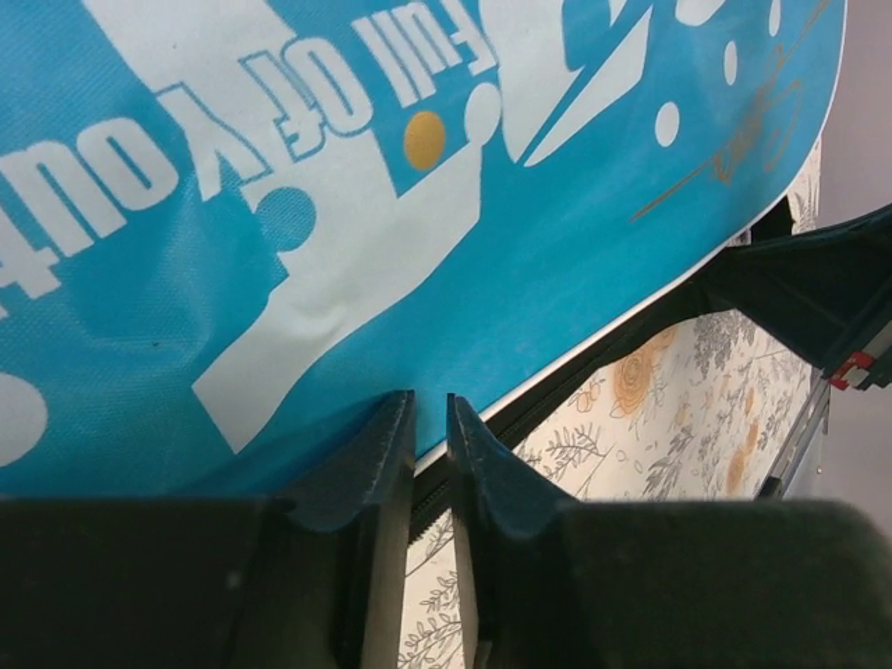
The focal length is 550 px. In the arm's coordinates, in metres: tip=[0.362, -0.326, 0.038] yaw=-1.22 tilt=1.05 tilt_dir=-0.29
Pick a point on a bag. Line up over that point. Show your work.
Bag: at (350, 209)
Where the gripper would land: (429, 405)
Offset right in the picture: about -0.033 m
Offset up in the picture: about 0.048 m
Picture right, in the arm's axes = (cos(yaw), sin(yaw)) = (cos(-1.22), sin(-1.22)) = (0.344, -0.939)
Picture up, in the arm's axes = (-sin(yaw), cos(yaw)) = (0.939, 0.344)
Move = offset right * picture right + offset up * picture up = -0.033 * (0.344, -0.939) + 0.048 * (0.939, 0.344) = (0.034, 0.047) m
Goal = tip + move = (0.362, -0.326) + (0.034, 0.047) = (0.396, -0.279) m
Distance to move = sqrt(0.034^2 + 0.047^2) = 0.058 m
Lined up to begin with (within 0.02 m)? 0.058 >= 0.02, so no
